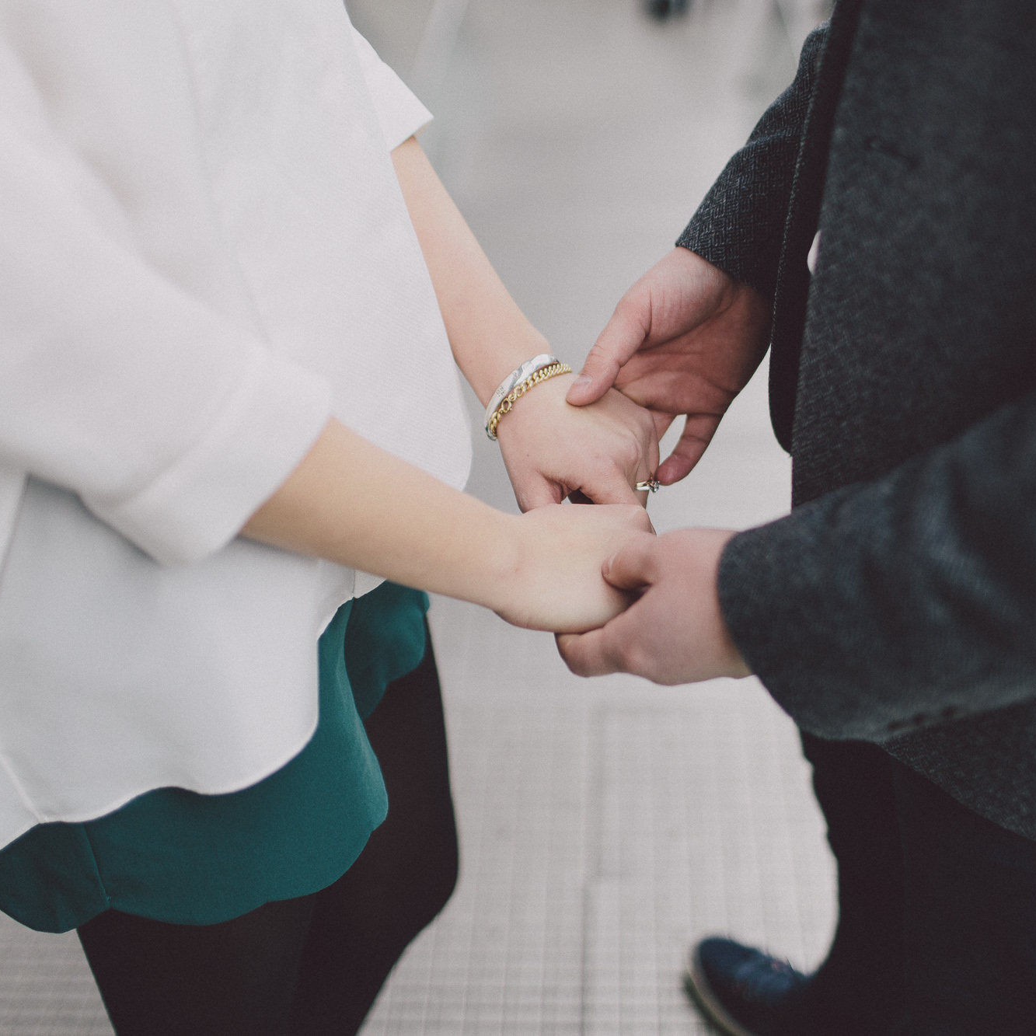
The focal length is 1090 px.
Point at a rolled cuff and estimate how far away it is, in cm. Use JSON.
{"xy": [227, 465], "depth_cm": 53.8}
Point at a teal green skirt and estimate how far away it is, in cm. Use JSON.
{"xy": [235, 826], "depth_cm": 67.2}
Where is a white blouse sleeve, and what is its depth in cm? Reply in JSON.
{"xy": [388, 97], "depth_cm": 81.7}
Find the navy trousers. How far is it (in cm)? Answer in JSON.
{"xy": [981, 919], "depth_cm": 73.1}
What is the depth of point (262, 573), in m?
0.604
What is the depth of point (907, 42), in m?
0.583
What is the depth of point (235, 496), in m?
0.546
